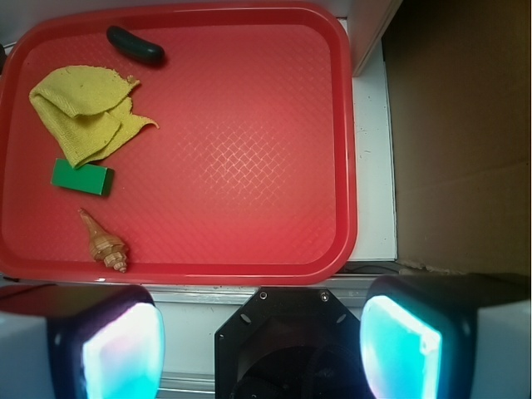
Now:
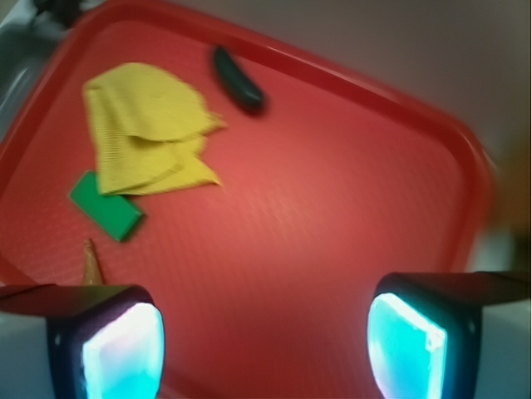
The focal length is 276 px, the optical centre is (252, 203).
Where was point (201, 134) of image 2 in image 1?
[125, 96]
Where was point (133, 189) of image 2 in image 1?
[95, 156]
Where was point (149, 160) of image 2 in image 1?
[97, 131]
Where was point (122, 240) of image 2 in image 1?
[104, 196]
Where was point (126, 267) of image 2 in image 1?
[116, 212]
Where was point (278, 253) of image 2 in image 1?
[218, 152]
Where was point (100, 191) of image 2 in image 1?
[72, 165]
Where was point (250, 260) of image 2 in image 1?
[201, 166]
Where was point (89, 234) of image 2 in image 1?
[79, 204]
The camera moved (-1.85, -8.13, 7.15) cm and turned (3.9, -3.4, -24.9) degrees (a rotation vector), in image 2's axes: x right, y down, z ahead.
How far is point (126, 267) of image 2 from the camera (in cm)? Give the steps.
In image 1: (116, 212)
Lens distortion: small
With the camera's turn undone = (116, 212) rotated by (-3.9, 3.4, 24.9) degrees = (140, 177)
Parallax in y = 177 - 267 = -90 px
Pixels from centre = 177 - 203 = -26 px
Depth = (focal length * move down - pixels from centre * move ahead) / parallax = (276 * (-8.13) - (-26) * 7.15) / (-90) = (-2243.88 - (-185.9)) / (-90) = -2057.98 / (-90) = 22.9 cm
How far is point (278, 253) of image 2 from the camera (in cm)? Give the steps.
In image 1: (218, 152)
Lens distortion: small
With the camera's turn undone = (218, 152) rotated by (-3.9, 3.4, 24.9) degrees = (255, 165)
Parallax in y = 165 - 253 = -88 px
Pixels from centre = 165 - 203 = -38 px
Depth = (focal length * move down - pixels from centre * move ahead) / parallax = (276 * (-8.13) - (-38) * 7.15) / (-88) = (-2243.88 - (-271.7)) / (-88) = -1972.18 / (-88) = 22.4 cm
